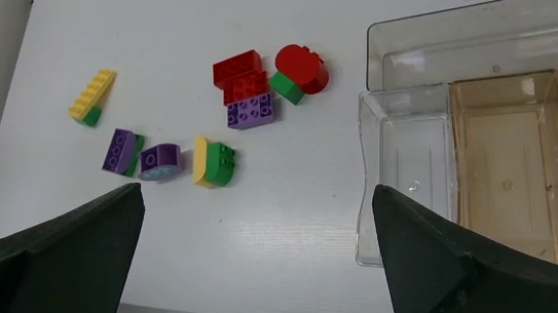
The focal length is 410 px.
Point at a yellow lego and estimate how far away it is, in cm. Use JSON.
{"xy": [104, 78], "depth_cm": 65.4}
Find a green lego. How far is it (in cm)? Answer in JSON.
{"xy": [282, 84], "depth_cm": 46.9}
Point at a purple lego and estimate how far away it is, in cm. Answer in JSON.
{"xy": [253, 112], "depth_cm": 49.1}
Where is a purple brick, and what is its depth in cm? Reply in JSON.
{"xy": [122, 145], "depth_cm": 56.8}
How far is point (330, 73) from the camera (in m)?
0.480
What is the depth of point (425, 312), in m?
0.098
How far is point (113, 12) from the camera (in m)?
0.723
